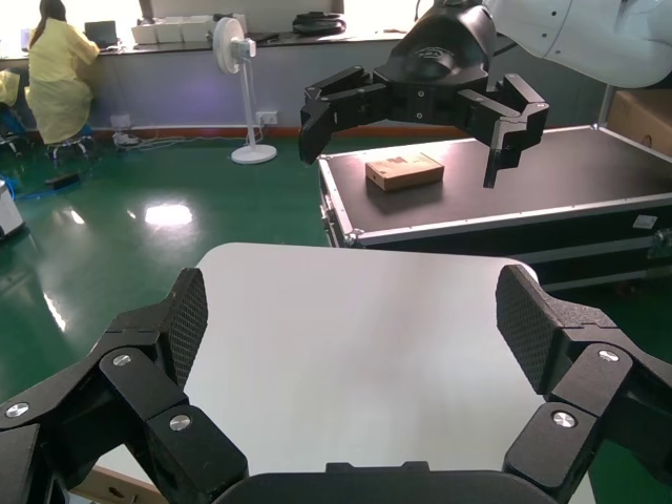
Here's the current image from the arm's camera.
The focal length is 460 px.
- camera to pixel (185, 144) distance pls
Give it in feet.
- about 12.0 feet
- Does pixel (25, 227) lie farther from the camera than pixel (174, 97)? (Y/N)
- N
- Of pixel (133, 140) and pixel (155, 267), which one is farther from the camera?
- pixel (133, 140)
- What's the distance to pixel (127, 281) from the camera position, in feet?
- about 6.9 feet
